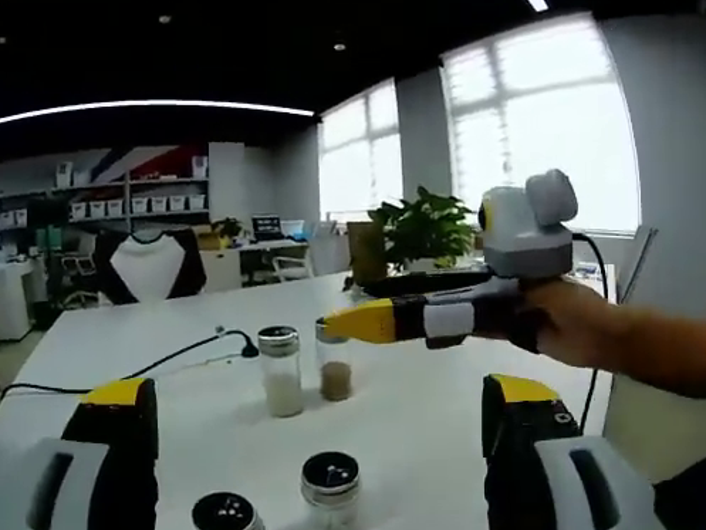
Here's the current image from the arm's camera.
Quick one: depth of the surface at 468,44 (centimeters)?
The depth is 210.1 cm.
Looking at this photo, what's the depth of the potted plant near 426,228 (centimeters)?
96.4 cm or so.
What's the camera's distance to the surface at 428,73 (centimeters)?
The camera is 253.1 cm from the surface at 428,73.
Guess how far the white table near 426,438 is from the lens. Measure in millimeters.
I'd estimate 324 mm.
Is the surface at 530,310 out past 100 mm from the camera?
Yes.
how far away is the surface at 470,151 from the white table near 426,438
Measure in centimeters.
Approximately 264.8 cm.
